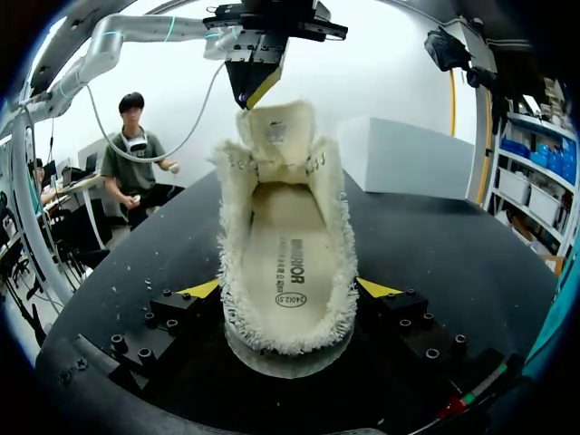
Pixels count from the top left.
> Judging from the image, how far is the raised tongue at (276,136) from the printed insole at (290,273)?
Around 13.2 cm.
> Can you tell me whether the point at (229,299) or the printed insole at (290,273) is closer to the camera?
The point at (229,299) is in front.
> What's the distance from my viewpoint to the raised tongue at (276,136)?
Somewhere near 18.0 cm.
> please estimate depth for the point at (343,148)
52.0 cm.
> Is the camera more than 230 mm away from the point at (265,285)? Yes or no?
No
